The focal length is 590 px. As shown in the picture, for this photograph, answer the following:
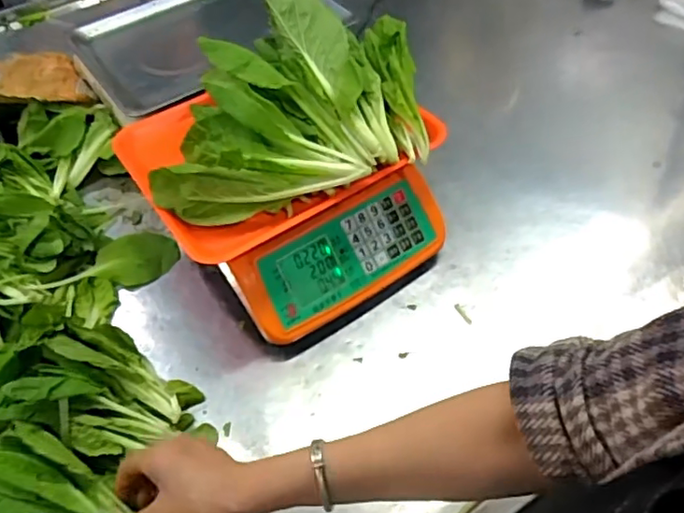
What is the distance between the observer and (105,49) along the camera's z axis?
796mm

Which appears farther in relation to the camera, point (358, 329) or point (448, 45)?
point (448, 45)

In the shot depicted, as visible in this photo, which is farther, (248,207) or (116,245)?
(116,245)

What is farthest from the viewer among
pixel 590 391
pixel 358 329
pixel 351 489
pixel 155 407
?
pixel 358 329

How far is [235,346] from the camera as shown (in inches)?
24.18

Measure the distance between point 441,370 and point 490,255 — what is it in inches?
6.14

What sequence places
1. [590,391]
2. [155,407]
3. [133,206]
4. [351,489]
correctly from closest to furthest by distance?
[590,391]
[351,489]
[155,407]
[133,206]

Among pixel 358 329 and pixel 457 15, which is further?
pixel 457 15

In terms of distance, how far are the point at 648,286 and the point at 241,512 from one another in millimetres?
476

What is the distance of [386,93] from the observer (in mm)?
590

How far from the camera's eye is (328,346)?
1.985 ft

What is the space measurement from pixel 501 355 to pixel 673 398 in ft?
1.034

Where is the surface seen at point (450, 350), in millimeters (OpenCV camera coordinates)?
(109, 93, 610)

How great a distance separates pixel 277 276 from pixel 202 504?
0.732 feet

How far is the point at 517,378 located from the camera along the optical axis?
38.4cm

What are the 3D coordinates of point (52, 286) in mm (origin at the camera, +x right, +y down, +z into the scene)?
(-309, 30, 623)

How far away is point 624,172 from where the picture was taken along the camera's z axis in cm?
74.5

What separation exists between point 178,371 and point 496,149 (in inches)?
20.12

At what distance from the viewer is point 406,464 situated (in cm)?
40.8

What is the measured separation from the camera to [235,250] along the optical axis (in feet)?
1.760

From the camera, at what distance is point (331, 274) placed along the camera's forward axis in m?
0.609

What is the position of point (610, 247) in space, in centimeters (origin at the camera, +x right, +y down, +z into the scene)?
(30.3, -1.3, 68.4)

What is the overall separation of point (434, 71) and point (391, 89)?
0.510 meters
